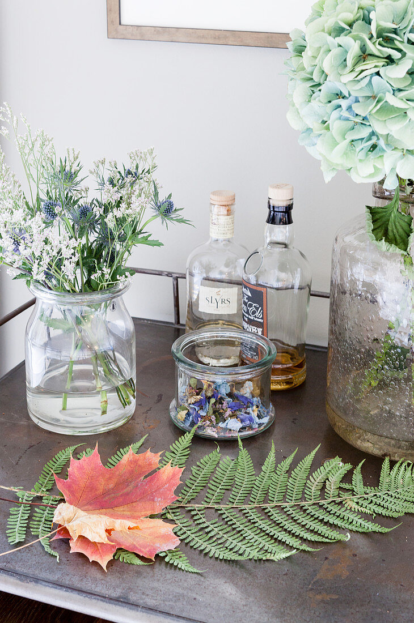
Prompt: depth of the orange maple leaf at (116,506)
In inches, please. Roughly is fine. Reply in plain English.
Response: 39 inches, roughly.

Prompt: depth of the glass vase at (80,361)
In inches, please. Roughly is fine. Reply in plain English.
Response: 45 inches, roughly.

Prompt: depth of the glass bottle with cork at (278,290)
In inches, please. Roughly is fine. Reply in plain English.
Response: 50 inches, roughly.

Prompt: depth of the point at (264,527)
In inches, please. Roughly is fine. Reply in plain English.
Response: 39 inches, roughly.

Prompt: depth of the glass jar rim at (224,336)
In inches, please. Roughly is fine. Reply in plain English.
Response: 48 inches, roughly.

Prompt: depth of the point at (275,157)
In inches, please. Roughly is fine. Reply in plain English.
Response: 53 inches, roughly.

Prompt: Along the viewing direction, how far away is the point at (149,377) (inches)? Roughly is fine. Reply in plain English.
Response: I'd estimate 51 inches.

Prompt: How far is the orange maple leaf at (116,506) located from the glass bottle with cork at (278,290) (inches)? Roughly is fine. Reply in plain English.
Response: ~16 inches

